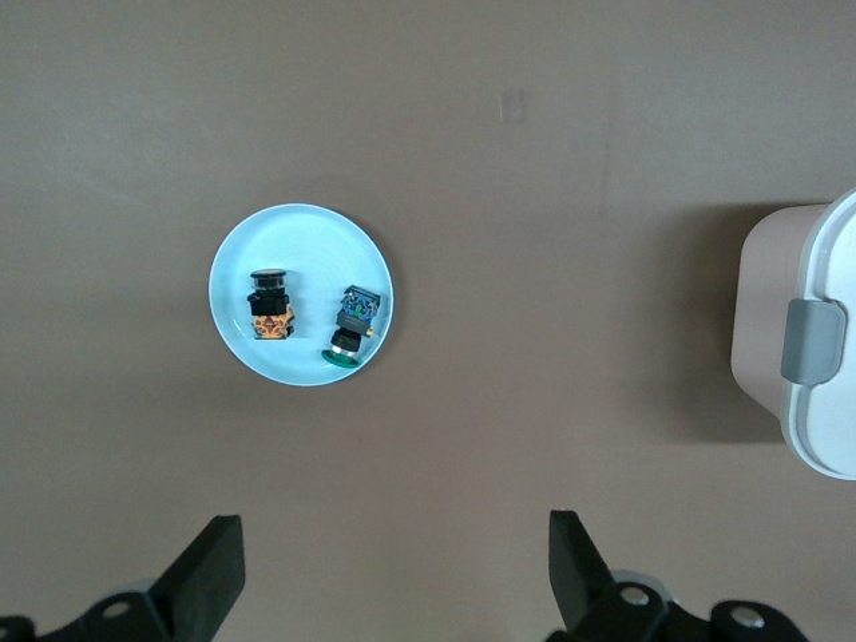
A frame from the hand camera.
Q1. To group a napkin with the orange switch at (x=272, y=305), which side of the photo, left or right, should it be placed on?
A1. Left.

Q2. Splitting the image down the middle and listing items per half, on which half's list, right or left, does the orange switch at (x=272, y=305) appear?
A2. Left.

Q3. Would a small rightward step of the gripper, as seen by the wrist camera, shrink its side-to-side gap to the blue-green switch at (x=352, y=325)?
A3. No.

